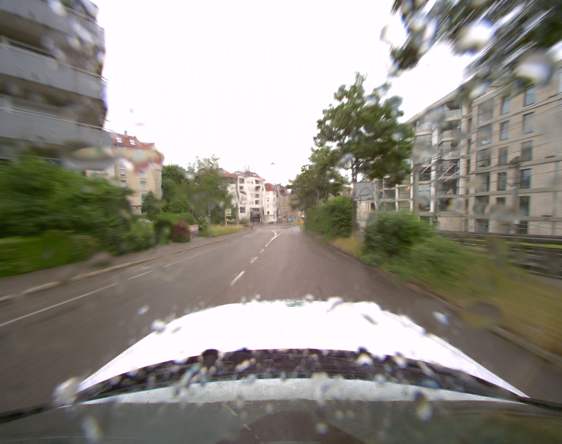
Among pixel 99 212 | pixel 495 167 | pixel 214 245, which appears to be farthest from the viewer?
pixel 495 167

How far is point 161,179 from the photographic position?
226 ft

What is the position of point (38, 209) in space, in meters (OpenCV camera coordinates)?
(-8.27, -0.38, 7.05)

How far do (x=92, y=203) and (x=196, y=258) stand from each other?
4912 mm

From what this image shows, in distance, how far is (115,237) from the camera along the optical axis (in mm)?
9971

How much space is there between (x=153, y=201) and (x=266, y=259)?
101 ft

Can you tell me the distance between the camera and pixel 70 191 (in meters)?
8.63

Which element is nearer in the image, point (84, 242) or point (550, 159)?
point (84, 242)

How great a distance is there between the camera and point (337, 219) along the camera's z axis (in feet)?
46.8

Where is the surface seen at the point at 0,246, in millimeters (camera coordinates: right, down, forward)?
(-8135, 726, 6004)

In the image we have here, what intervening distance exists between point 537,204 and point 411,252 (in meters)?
27.6

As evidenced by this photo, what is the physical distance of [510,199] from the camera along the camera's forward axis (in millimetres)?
23757

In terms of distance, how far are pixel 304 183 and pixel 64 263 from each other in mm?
17623

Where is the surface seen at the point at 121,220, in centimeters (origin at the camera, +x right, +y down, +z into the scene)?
(-812, -3, 1044)

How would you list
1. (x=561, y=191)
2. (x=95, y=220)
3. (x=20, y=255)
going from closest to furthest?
(x=20, y=255) → (x=95, y=220) → (x=561, y=191)

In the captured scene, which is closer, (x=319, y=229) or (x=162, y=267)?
(x=162, y=267)

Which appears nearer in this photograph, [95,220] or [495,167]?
[95,220]

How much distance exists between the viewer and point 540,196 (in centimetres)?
2130

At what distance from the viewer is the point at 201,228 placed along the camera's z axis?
74.4 ft

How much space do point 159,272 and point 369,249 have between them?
7.62m

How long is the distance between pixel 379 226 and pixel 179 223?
14.7m

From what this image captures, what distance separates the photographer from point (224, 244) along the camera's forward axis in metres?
17.2

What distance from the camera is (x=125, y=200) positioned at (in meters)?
11.1
